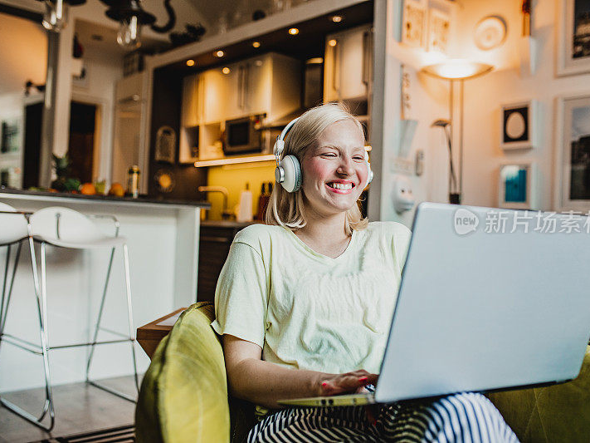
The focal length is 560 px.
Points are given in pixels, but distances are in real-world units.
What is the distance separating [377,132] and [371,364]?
8.38 ft

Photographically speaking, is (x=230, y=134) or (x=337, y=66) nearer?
(x=337, y=66)

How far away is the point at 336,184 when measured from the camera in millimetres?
1312

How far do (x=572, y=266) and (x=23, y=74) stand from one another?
18.8ft

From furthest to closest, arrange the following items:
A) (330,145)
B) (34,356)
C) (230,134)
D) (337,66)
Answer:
(230,134)
(337,66)
(34,356)
(330,145)

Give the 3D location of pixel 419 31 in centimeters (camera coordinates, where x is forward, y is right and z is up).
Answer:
(369, 82, 125)

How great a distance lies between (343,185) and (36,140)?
4946 mm

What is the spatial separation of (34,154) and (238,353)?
5.02 metres

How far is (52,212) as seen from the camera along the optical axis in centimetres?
270

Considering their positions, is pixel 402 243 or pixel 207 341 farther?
pixel 402 243

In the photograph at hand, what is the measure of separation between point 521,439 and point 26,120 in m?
5.47

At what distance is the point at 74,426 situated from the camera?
2.46 meters

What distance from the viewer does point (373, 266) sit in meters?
1.30

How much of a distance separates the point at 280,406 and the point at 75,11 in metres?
5.31

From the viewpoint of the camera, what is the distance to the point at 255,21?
478 cm

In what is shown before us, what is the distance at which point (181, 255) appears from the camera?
351 centimetres

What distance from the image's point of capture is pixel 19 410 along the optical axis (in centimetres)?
262

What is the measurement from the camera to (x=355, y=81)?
4047 millimetres

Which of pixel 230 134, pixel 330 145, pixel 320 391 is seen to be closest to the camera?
pixel 320 391

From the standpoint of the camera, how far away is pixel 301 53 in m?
4.96

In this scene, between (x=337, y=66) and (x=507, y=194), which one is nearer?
(x=507, y=194)

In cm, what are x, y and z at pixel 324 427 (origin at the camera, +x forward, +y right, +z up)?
(98, 5, -36)

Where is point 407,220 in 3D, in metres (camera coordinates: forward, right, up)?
(3.65, 0.73, 0.01)
